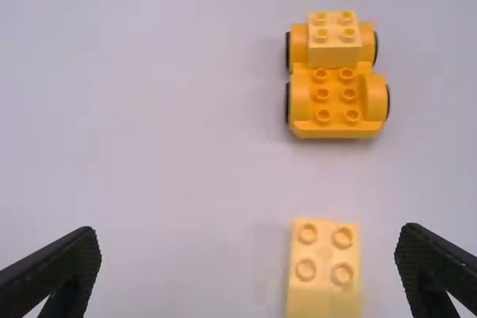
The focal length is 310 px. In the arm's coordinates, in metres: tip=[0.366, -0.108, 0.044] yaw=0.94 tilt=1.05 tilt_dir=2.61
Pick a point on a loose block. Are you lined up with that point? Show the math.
Loose block: at (324, 266)
Going straight down, the gripper lands at: (274, 280)
Error right in the image ≈ 0.025 m
Error up in the image ≈ 0.002 m
Image right, in the arm's axes = (cos(yaw), sin(yaw)) = (cos(0.94), sin(0.94)) = (0.590, 0.808)
Image up, in the arm's axes = (-sin(yaw), cos(yaw)) = (-0.808, 0.590)
Move = error right × image right + error up × image up = 0.025 × (0.590, 0.808) + 0.002 × (-0.808, 0.590) = (0.013, 0.021) m
New position = tip + move = (0.366, -0.108) + (0.013, 0.021) = (0.379, -0.087) m
Length of the move = √(0.013² + 0.021²) = 0.025 m
Lined up (within 0.02 m)? 0.025 ≥ 0.02, so no
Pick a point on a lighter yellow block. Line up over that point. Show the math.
Lighter yellow block: at (333, 41)
Going straight down, the gripper lands at: (274, 280)
Error right in the image ≈ 0.046 m
Error up in the image ≈ 0.127 m
Image right, in the arm's axes = (cos(yaw), sin(yaw)) = (cos(0.94), sin(0.94)) = (0.590, 0.808)
Image up, in the arm's axes = (-sin(yaw), cos(yaw)) = (-0.808, 0.590)
Move = error right × image right + error up × image up = 0.046 × (0.590, 0.808) + 0.127 × (-0.808, 0.590) = (-0.075, 0.112) m
New position = tip + move = (0.366, -0.108) + (-0.075, 0.112) = (0.291, 0.004) m
Length of the move = √((-0.075)² + 0.112²) = 0.135 m
Lined up before the move (within 0.02 m)? 0.135 ≥ 0.02, so no
